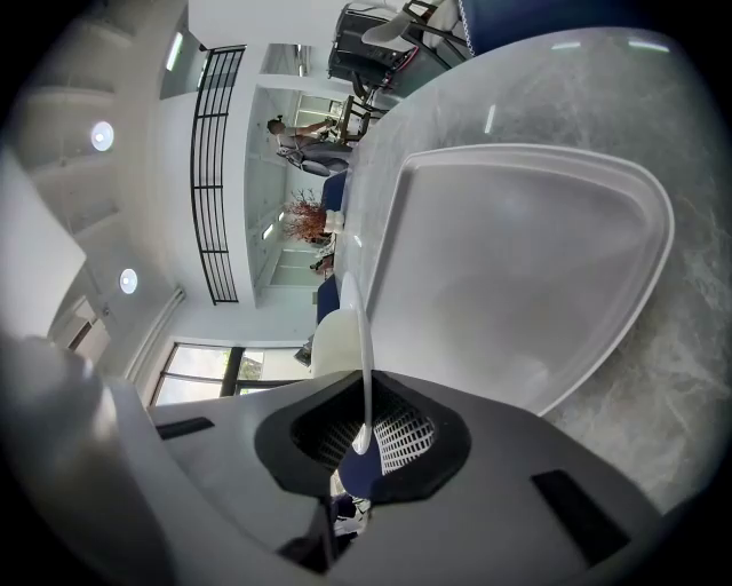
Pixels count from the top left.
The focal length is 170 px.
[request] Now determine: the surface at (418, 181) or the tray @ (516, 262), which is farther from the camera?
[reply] Of the surface at (418, 181) and the tray @ (516, 262), the more distant from the viewpoint is the surface at (418, 181).
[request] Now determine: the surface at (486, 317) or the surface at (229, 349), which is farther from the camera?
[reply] Of the surface at (486, 317) and the surface at (229, 349), the more distant from the viewpoint is the surface at (229, 349).
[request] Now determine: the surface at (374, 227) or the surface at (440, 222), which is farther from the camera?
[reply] Of the surface at (374, 227) and the surface at (440, 222), the more distant from the viewpoint is the surface at (374, 227).
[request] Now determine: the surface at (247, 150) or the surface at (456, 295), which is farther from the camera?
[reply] Of the surface at (247, 150) and the surface at (456, 295), the more distant from the viewpoint is the surface at (247, 150).
